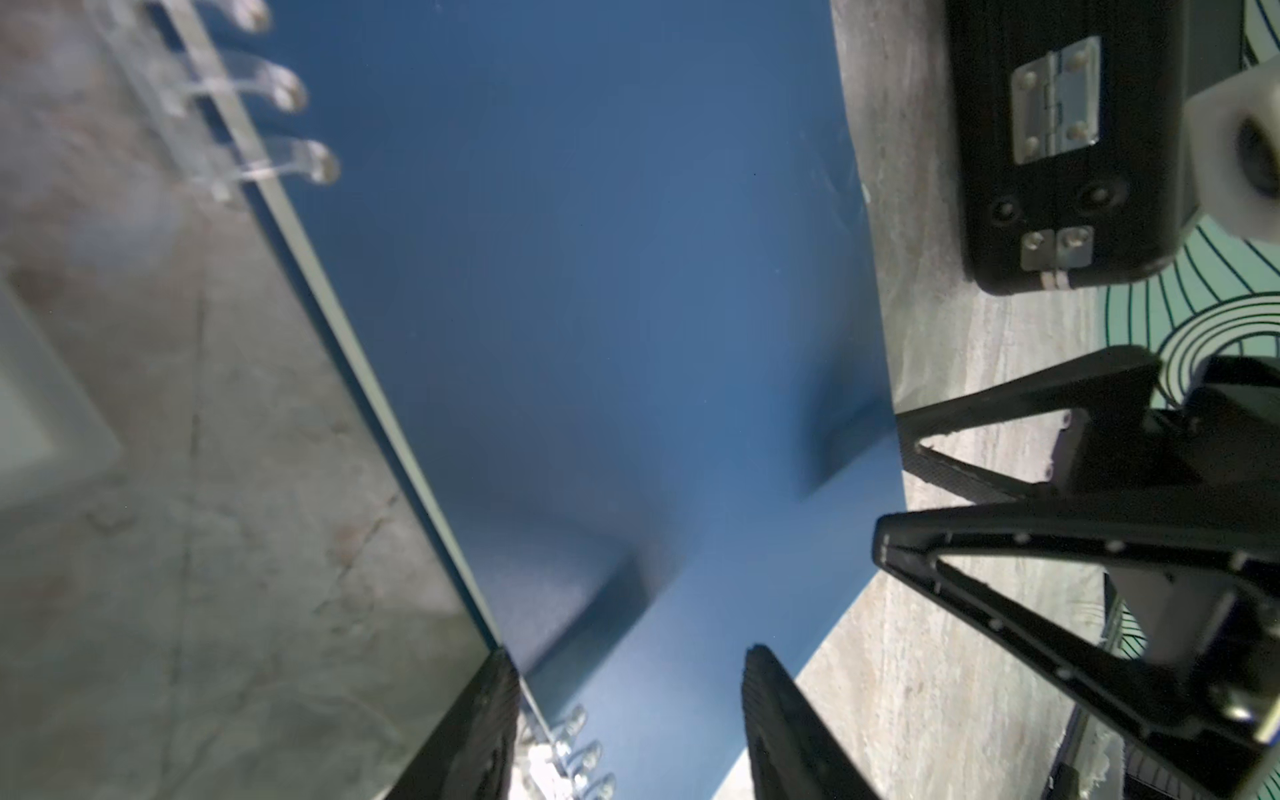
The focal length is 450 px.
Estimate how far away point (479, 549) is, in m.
0.090
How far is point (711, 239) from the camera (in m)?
0.113
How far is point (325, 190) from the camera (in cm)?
7.1
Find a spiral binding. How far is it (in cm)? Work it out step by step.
Pixel: (167, 76)
Edges: (152, 124), (262, 59)
Size in pixels = sqrt((262 - 152)^2 + (124 - 59)^2) = 128 px
True size ≈ 1.7 cm
Depth = focal length * true size / size in pixels = 450 * 1.7 / 128 = 6.0 cm
